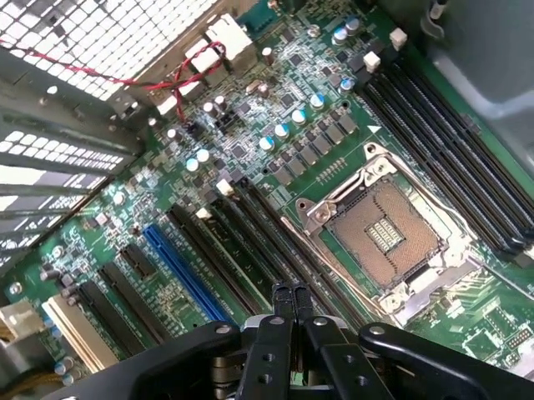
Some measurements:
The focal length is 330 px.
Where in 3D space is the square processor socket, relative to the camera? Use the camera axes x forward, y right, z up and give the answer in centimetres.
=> [20.7, 7.1, -1.6]
